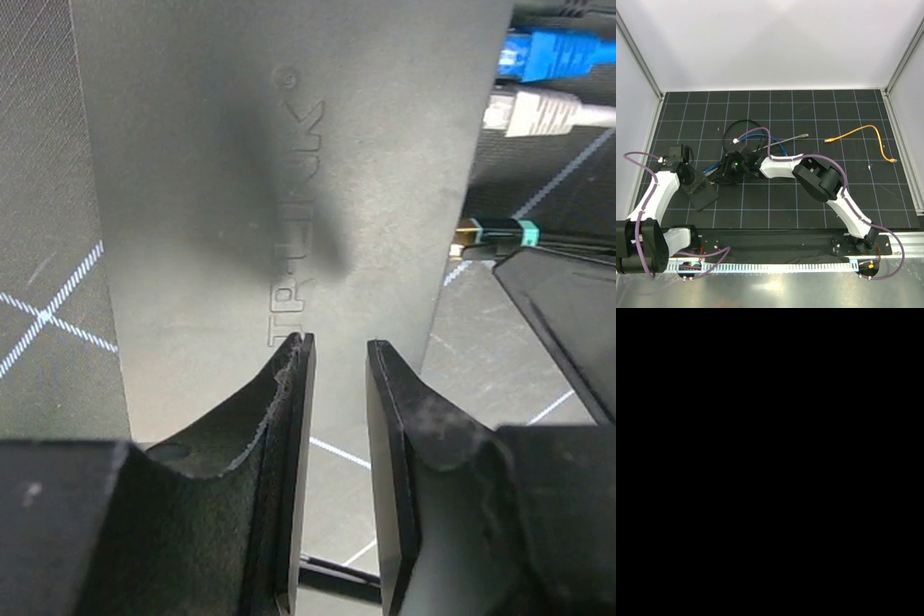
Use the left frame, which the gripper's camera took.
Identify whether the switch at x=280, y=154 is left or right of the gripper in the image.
left

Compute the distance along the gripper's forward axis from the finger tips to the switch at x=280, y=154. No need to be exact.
Looks like 3 cm.

